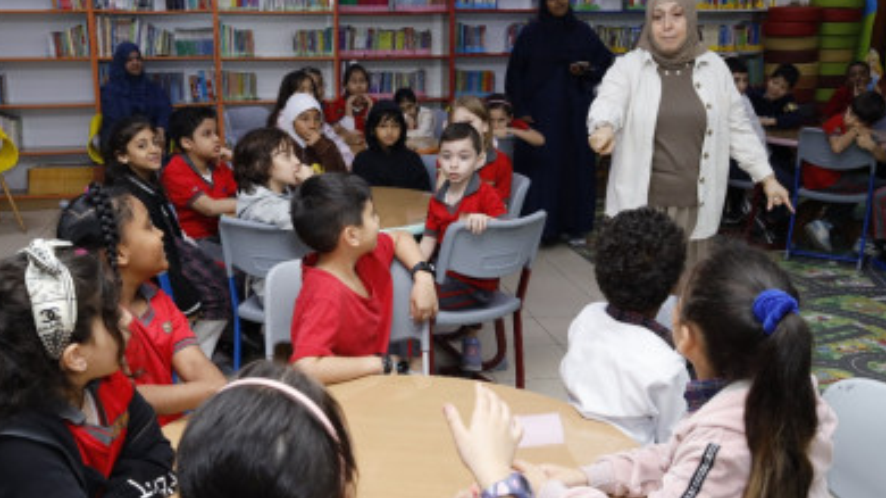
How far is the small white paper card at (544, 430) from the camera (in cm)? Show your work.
Edges: (520, 430), (564, 430)
True size ≈ 8.5 cm
Size in pixels = 564 − 520 = 44 px
Focal length ≈ 920 px
Distance = focal length × true size ÷ size in pixels = 920 × 8.5 ÷ 44 = 177.7 cm
